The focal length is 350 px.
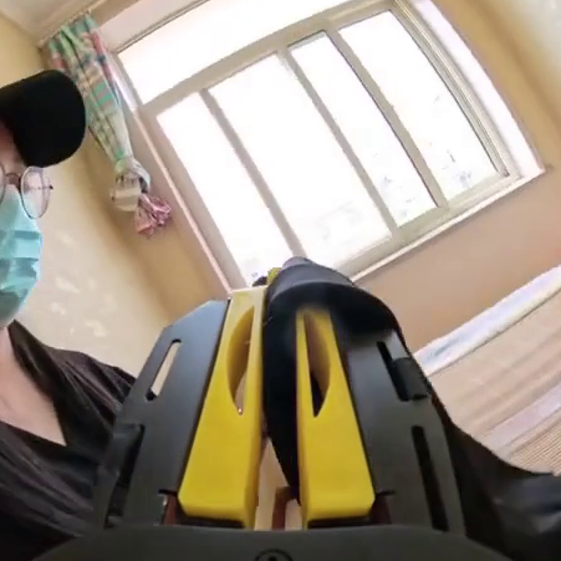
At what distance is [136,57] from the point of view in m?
1.964

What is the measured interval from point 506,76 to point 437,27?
51.3cm

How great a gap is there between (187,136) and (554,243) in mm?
2048

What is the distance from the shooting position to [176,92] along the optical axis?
189.0 centimetres

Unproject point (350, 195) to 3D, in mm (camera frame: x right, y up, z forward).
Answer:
(356, 434, 1745)

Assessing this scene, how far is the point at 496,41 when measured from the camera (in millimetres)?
1497

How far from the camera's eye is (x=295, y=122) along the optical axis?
1801mm

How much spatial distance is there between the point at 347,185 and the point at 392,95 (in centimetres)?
63.5

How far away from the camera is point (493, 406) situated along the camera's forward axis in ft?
2.335

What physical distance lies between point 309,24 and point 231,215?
1300mm

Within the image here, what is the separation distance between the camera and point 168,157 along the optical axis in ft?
6.045

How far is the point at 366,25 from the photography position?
181.0cm

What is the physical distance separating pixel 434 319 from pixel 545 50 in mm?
1568

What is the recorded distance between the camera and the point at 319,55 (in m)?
1.828

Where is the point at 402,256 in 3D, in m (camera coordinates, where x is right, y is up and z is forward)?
(0.571, 0.114, 1.582)

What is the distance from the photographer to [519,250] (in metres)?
1.493

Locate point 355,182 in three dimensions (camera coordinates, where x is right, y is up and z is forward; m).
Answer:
(0.384, 0.507, 1.744)

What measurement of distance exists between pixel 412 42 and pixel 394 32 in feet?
0.410
